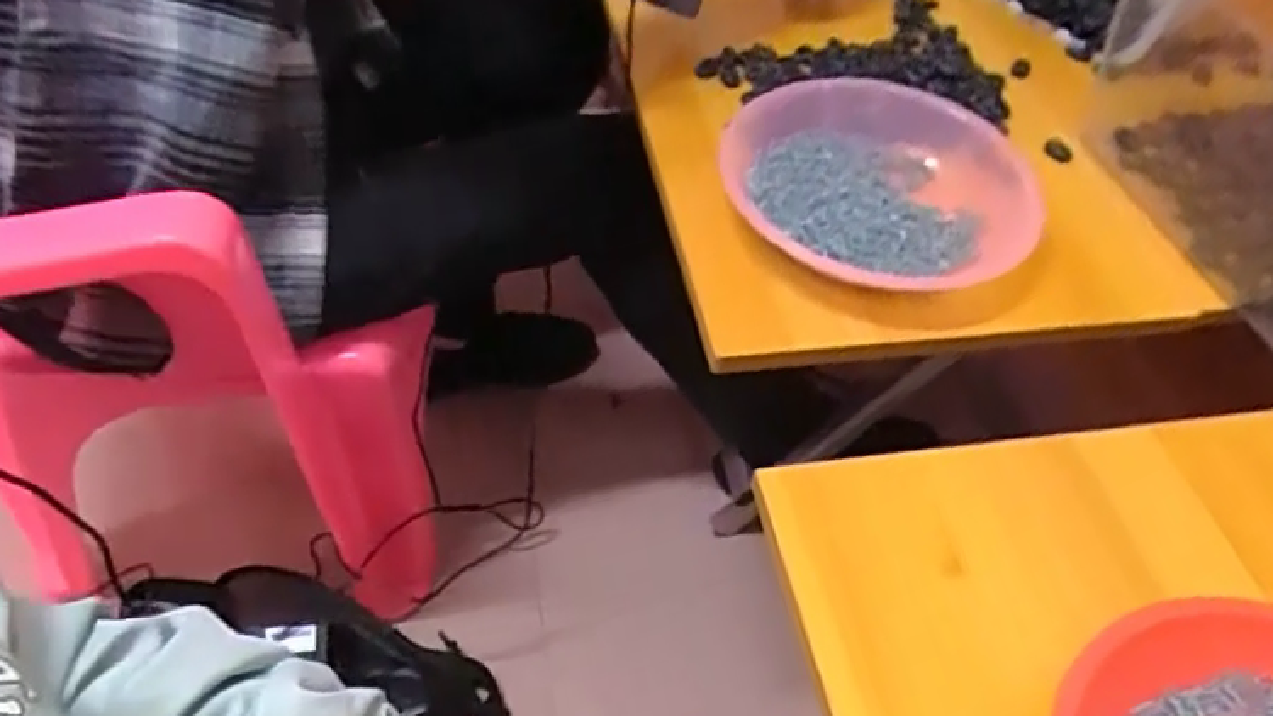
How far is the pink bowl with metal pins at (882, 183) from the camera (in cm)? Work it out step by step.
Opposite edges: (717, 148), (1043, 229)
Physical span ≈ 20.9 cm
Span in the image = √((1043 - 717)² + (229 - 148)²) = 336 px
Focal length ≈ 950 px
Depth = focal length · physical span / span in the image = 950 · 20.9 / 336 = 59.1 cm
